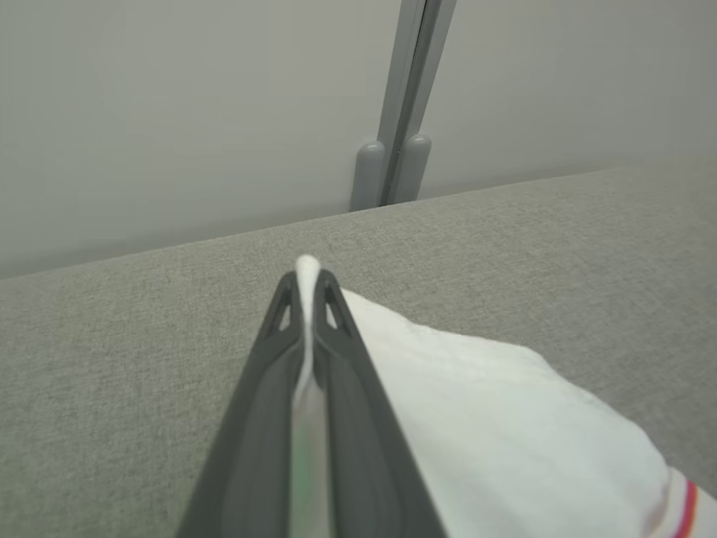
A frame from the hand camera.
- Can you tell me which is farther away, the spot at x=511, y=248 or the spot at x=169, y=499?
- the spot at x=511, y=248
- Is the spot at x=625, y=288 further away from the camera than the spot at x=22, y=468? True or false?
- True.
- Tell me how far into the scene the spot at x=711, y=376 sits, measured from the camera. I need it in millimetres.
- The depth is 174mm.
